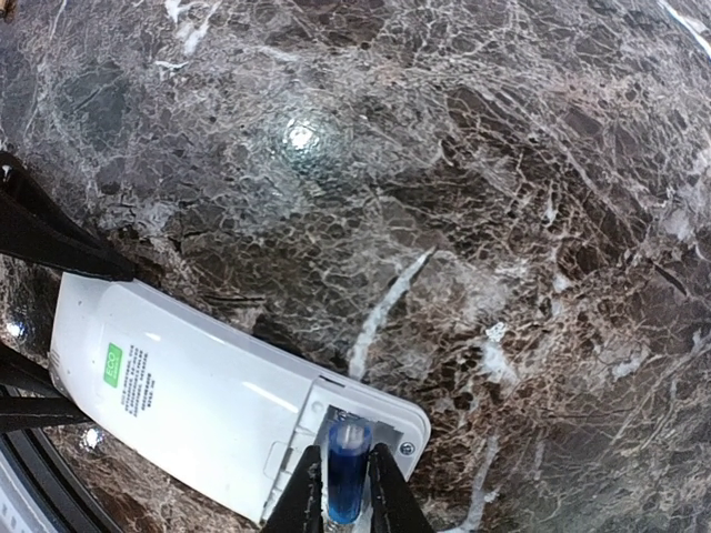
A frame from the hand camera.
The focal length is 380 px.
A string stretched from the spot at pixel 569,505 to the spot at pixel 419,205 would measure 0.114 m.
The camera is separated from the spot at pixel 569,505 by 0.096 m.
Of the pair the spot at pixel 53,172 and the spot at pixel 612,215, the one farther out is the spot at pixel 53,172.
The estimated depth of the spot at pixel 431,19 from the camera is 0.111 m.
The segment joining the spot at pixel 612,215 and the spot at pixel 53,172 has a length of 0.228 m.
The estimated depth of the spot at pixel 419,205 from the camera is 0.110 m.
